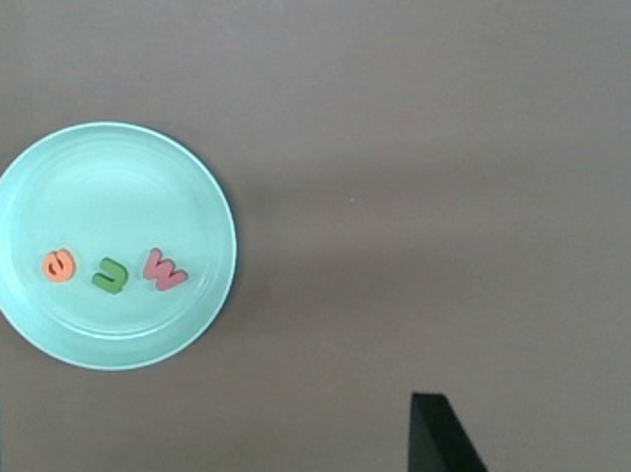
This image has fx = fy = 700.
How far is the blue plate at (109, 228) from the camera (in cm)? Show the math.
Real span ≈ 19.5 cm
Edge pixels: (109, 123), (109, 368)
Span in the image = 368 - 123 = 245 px
Distance = focal length × real span / span in the image = 700 × 19.5 / 245 = 55.7 cm
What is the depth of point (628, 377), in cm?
58.4
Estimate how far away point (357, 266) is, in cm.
57.3
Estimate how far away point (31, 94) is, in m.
0.556
